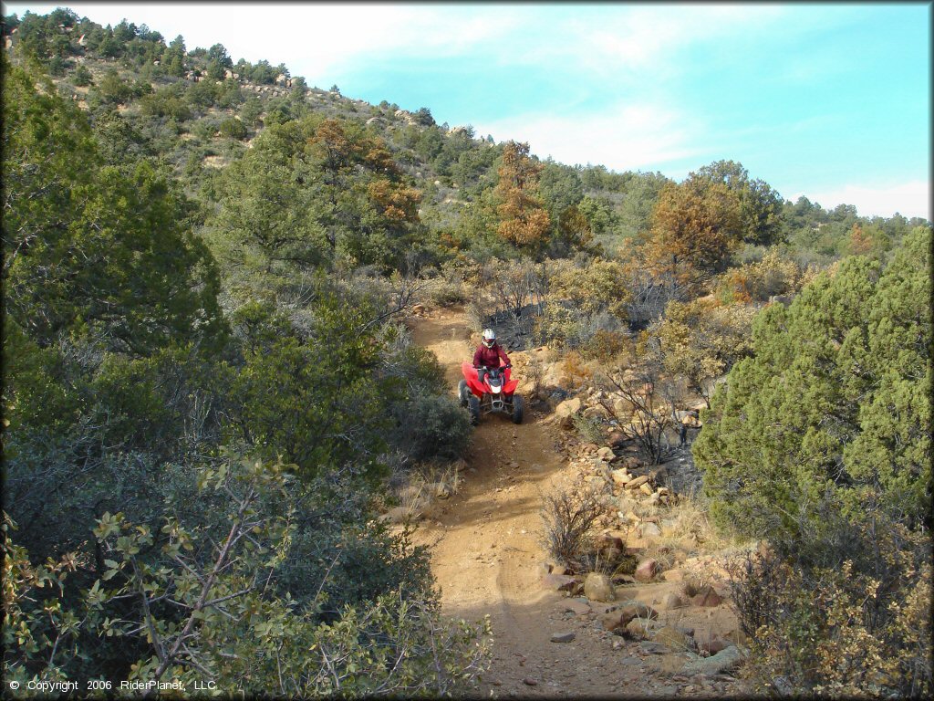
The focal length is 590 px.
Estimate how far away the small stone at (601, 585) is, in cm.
600.8
